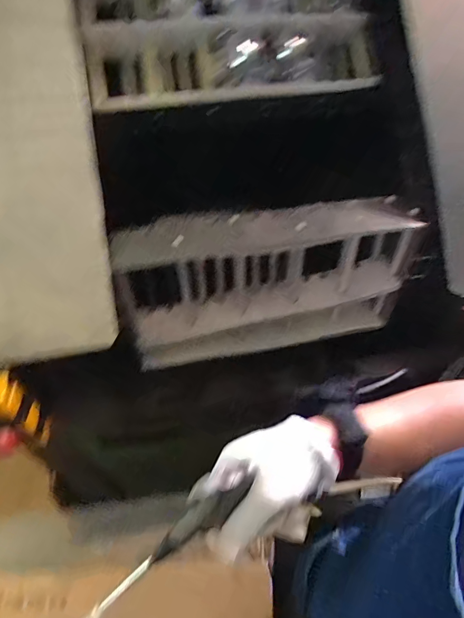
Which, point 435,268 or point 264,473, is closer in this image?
point 264,473

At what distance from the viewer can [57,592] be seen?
17.04 inches

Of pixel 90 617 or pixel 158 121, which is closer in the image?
pixel 90 617

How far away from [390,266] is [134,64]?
0.502 m

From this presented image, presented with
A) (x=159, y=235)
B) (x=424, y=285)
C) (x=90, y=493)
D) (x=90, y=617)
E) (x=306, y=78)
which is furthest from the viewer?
(x=90, y=493)

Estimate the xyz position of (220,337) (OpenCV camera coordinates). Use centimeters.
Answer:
(-1.8, 4.6, 63.2)

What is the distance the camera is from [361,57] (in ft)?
2.213

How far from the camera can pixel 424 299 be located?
0.691 meters

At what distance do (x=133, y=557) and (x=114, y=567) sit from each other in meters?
0.024

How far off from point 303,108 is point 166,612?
26.82 inches

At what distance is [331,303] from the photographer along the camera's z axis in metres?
0.631

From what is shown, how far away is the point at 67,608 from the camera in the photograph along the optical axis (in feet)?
1.376

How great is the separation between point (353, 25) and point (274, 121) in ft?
0.579

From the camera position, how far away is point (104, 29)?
594mm

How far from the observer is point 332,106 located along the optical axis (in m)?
0.625

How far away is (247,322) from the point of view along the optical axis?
2.042ft

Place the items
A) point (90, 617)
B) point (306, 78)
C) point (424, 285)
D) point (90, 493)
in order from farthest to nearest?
1. point (90, 493)
2. point (424, 285)
3. point (306, 78)
4. point (90, 617)

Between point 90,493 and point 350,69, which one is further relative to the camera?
point 90,493

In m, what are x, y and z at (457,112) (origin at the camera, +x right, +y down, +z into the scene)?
(0.307, -0.267, 0.545)

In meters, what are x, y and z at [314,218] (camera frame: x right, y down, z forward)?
(0.112, -0.123, 0.543)

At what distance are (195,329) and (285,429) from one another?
0.303m

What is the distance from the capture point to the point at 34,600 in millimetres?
428

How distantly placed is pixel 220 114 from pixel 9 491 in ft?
4.585
